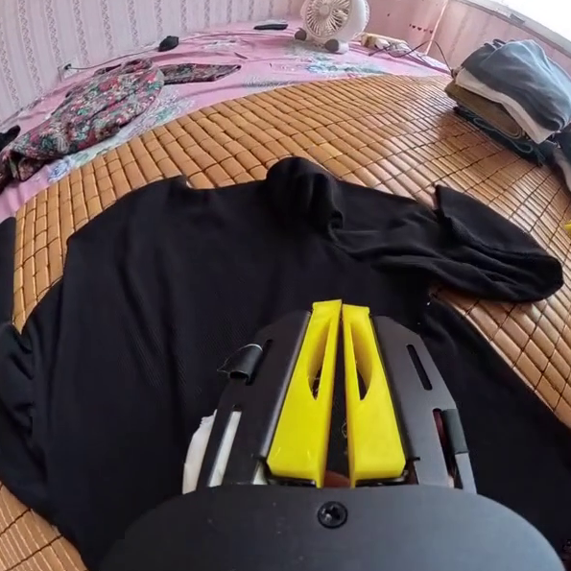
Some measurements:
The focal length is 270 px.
**Question:** Along the viewing direction, how far away is the spot at (365, 449)?
A) 5.9 centimeters B) 3.1 centimeters C) 1.7 centimeters
**Answer:** A

**Question:** Where along the depth axis is the spot at (163, 354), counting from the camera?
A) 23.2 centimeters B) 16.3 centimeters
**Answer:** A

**Question:** Distance of the spot at (159, 491) from the lens?
A) 17.1 centimeters B) 35.0 centimeters
**Answer:** A

**Question:** Quick sanity check: the spot at (497, 254) more than 20 centimeters out from the camera?
A) Yes B) No
**Answer:** A

**Question:** I need the actual distance from the spot at (148, 232) to the spot at (163, 354), not the on-screen one.
A) 6.0 centimeters B) 9.4 centimeters C) 14.8 centimeters D) 23.3 centimeters
**Answer:** C

**Question:** How far from the camera would you say the spot at (219, 440) is?
A) 4.2 centimeters B) 16.8 centimeters C) 6.6 centimeters D) 10.6 centimeters
**Answer:** C

**Question:** From this vantage point, how far off is the spot at (358, 246)?
A) 60.1 centimeters B) 28.8 centimeters C) 125.3 centimeters
**Answer:** B

